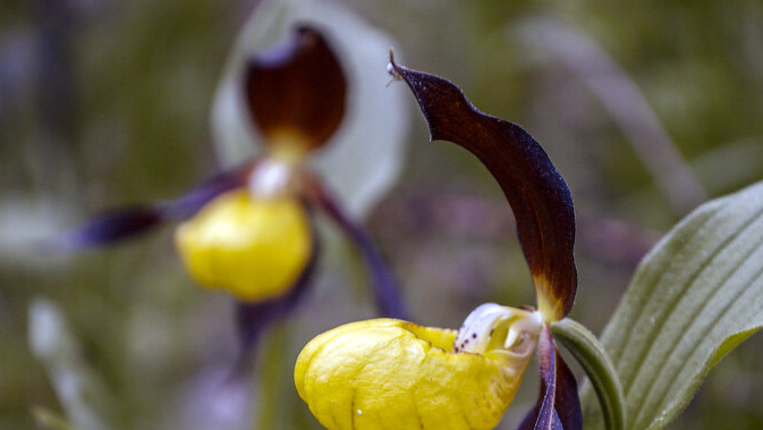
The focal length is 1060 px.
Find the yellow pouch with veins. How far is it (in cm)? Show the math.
Location: (416, 380)
Opposite edges: (302, 397), (527, 361)
Size in the image = √((527 - 302)² + (397 - 361)²) = 228 px
Real size ≈ 3.4 cm
Depth = focal length · real size / size in the image = 1060 · 3.4 / 228 = 15.8 cm
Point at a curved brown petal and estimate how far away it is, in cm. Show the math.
Location: (514, 180)
Opposite edges: (393, 60), (576, 289)
Size in the image = √((576 - 393)² + (289 - 60)²) = 293 px
Real size ≈ 4.2 cm
Depth = focal length · real size / size in the image = 1060 · 4.2 / 293 = 15.2 cm
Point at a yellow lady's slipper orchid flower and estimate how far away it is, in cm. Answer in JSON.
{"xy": [473, 357], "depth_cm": 16.1}
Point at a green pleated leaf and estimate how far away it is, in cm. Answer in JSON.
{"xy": [744, 285], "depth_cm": 15.5}
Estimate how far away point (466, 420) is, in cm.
16.0
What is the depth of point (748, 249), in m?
0.158
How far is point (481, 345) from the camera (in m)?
0.164
